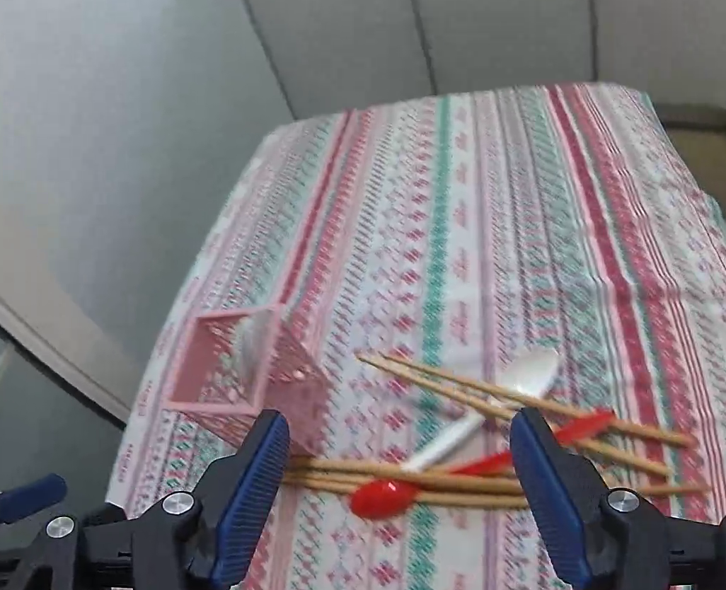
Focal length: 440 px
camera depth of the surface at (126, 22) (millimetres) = 571
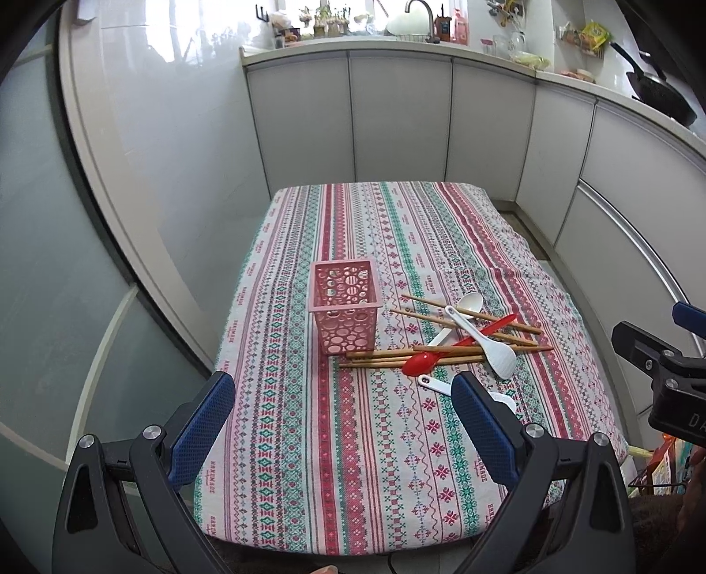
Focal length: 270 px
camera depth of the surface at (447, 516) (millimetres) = 201
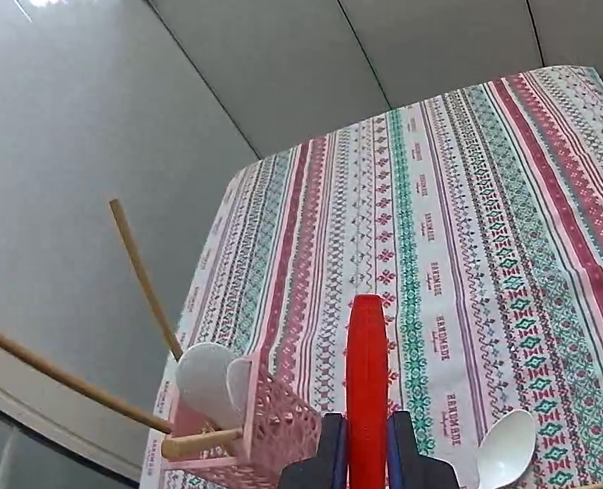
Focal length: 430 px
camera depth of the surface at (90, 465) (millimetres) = 439
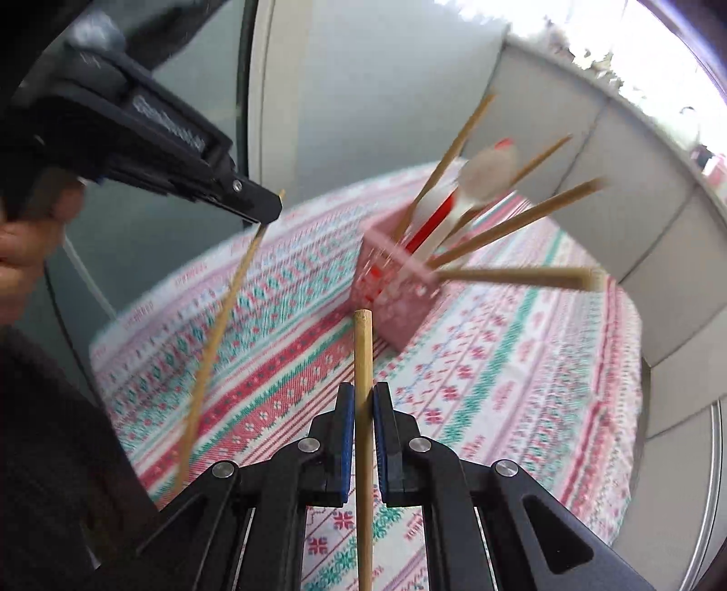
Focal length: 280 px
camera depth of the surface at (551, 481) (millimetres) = 203
